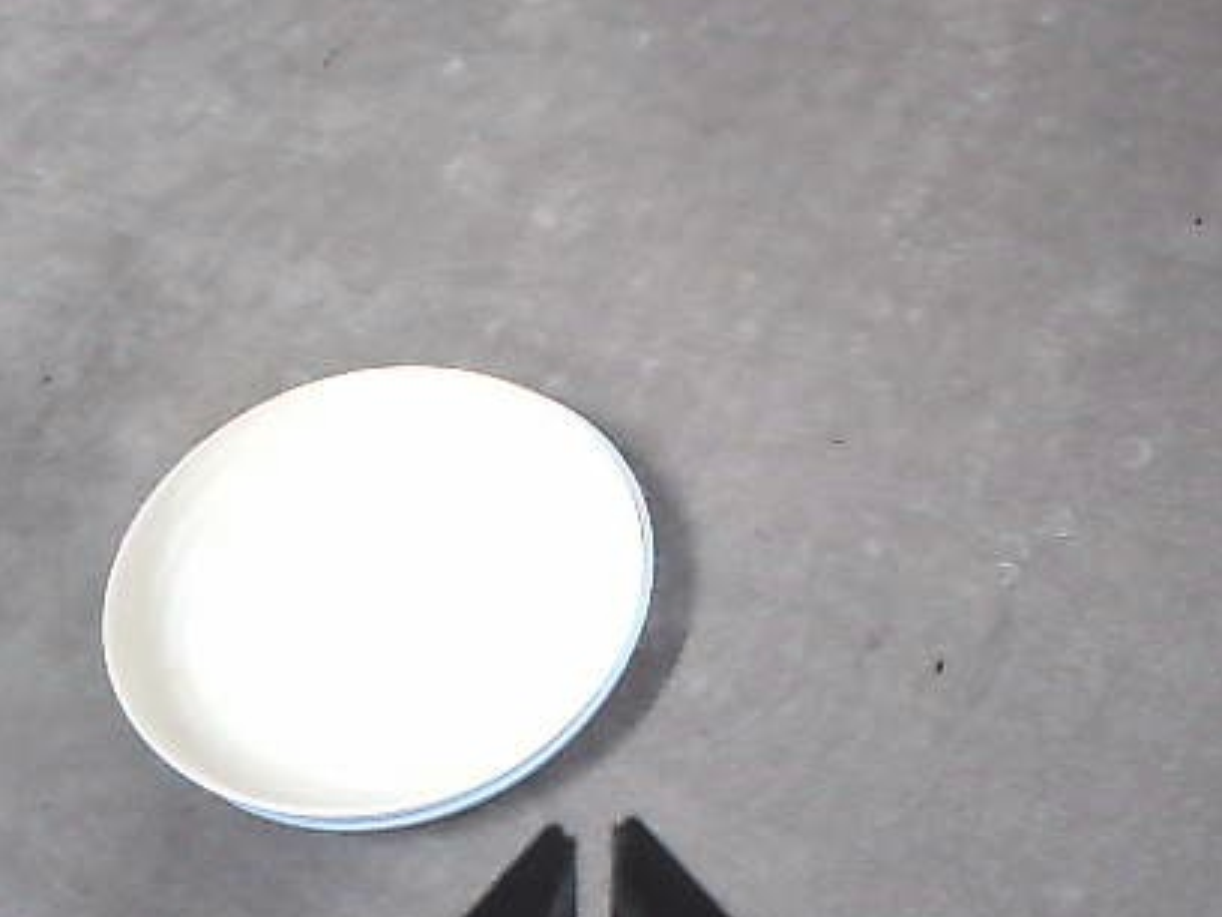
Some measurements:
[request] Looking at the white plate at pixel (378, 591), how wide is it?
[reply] 20.3 centimeters
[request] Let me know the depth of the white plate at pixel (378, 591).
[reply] 52.1 centimeters
